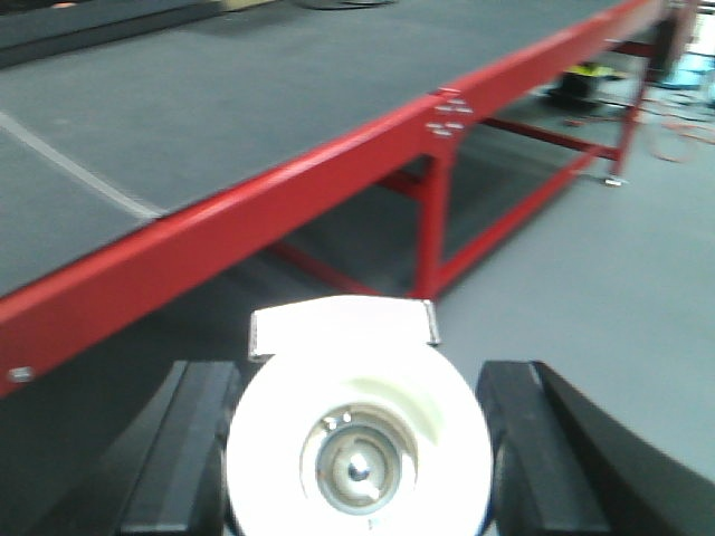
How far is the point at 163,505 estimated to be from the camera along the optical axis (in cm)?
8.0

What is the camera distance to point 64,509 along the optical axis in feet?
0.247

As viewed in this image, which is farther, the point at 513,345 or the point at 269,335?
the point at 513,345

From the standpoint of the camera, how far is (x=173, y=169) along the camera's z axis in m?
0.770

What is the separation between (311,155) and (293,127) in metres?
0.070

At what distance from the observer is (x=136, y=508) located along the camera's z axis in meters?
0.078

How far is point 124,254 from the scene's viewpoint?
2.084 ft

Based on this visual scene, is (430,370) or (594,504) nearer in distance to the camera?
(594,504)

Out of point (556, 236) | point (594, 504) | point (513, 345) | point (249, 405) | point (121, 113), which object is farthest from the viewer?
point (556, 236)

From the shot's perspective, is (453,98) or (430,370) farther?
(453,98)

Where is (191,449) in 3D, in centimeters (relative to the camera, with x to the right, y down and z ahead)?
(-2.7, 3.3, 9.2)

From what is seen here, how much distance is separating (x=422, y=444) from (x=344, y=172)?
735 millimetres

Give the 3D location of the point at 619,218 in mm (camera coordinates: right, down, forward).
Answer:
(1105, -137, 2333)

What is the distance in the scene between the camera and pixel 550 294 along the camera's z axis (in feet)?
6.487

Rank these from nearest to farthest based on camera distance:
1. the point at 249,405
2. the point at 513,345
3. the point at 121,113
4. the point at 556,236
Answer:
the point at 249,405
the point at 121,113
the point at 513,345
the point at 556,236

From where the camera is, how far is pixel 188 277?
2.302 ft

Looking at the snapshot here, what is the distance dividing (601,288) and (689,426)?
0.586 m

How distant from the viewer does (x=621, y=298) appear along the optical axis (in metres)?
1.924

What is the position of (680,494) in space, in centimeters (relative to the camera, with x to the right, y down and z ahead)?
(4.1, 3.1, 7.1)

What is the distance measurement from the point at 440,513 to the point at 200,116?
2.828 feet

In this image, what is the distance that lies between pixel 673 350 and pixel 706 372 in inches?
4.65

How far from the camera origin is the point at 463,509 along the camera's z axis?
0.099 meters

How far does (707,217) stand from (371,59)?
188.6 centimetres
